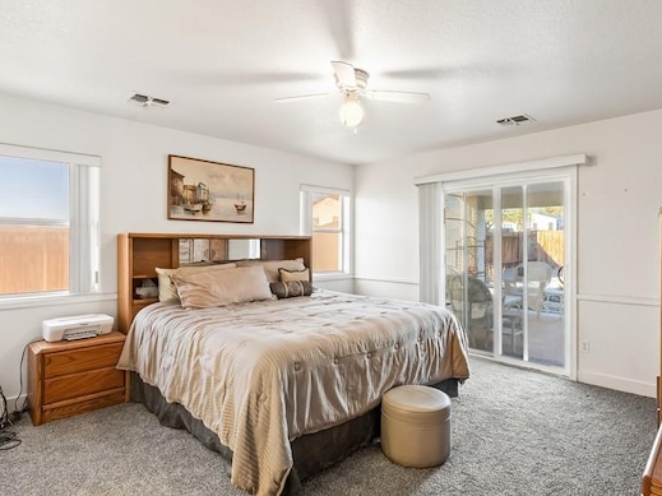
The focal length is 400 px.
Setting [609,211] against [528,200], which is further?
[528,200]

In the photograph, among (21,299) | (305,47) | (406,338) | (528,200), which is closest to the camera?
(305,47)

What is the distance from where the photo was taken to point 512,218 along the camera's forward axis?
419 centimetres

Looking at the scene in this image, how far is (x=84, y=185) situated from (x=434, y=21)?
125 inches

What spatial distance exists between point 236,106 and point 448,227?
2796mm

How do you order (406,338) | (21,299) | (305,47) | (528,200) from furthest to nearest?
(528,200) → (21,299) → (406,338) → (305,47)

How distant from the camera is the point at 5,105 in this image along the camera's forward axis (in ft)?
10.6

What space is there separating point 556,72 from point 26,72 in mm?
3482

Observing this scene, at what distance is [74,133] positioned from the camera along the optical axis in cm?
353

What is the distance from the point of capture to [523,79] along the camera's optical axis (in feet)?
8.60

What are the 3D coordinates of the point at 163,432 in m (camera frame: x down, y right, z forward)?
(1.27, -1.14, 2.83)

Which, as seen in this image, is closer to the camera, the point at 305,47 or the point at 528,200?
the point at 305,47

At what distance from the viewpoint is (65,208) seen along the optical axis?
11.7 feet

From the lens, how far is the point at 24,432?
2.89 m

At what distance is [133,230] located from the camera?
152 inches

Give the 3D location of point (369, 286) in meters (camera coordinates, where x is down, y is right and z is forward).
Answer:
(0.54, 0.55, 5.59)

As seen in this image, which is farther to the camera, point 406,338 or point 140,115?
point 140,115

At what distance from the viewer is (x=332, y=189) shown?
5.50 m

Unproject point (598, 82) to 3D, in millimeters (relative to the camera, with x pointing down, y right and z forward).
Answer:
(-1149, 1858, 2621)

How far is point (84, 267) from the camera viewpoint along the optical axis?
142 inches

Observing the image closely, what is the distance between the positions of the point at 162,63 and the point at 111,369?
2.33 m

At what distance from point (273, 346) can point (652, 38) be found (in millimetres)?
2642

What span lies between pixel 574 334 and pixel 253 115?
364cm
